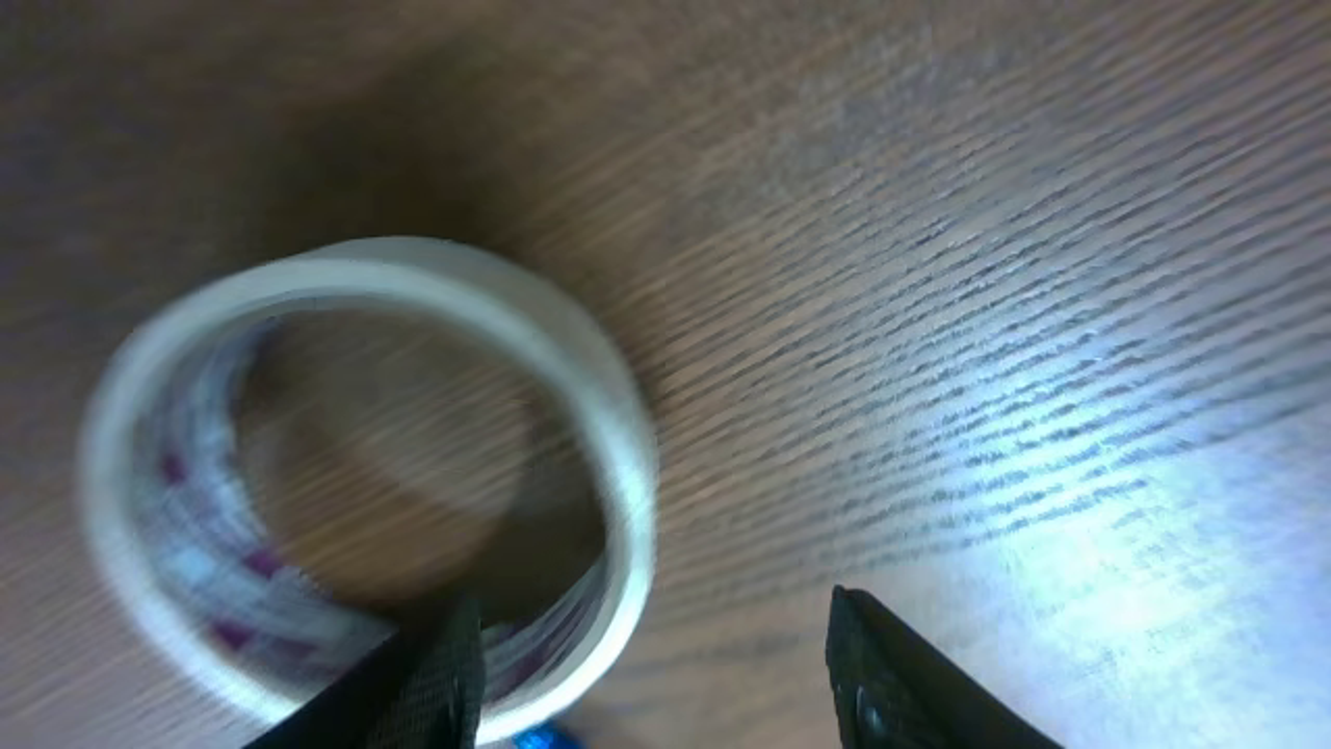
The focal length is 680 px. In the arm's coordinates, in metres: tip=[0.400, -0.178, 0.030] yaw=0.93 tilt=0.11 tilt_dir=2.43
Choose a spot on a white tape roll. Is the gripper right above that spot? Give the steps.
White tape roll: pixel (233, 614)
Going straight down, the gripper lands at: (658, 560)
Gap right in the image ≈ -0.078 m
Gap up in the image ≈ -0.017 m
Image right, in the arm's axes = (cos(yaw), sin(yaw)) = (cos(0.93), sin(0.93)) = (0.598, 0.802)
Image up, in the arm's axes = (-sin(yaw), cos(yaw)) = (-0.802, 0.598)
Move = gap right * image right + gap up * image up = -0.078 * (0.598, 0.802) + (-0.017) * (-0.802, 0.598) = (-0.033, -0.073) m
New position = tip + move = (0.400, -0.178) + (-0.033, -0.073) = (0.367, -0.251) m
Length of the move = sqrt((-0.033)^2 + (-0.073)^2) = 0.080 m
Lined up (within 0.02 m)? 0.080 >= 0.02, so no
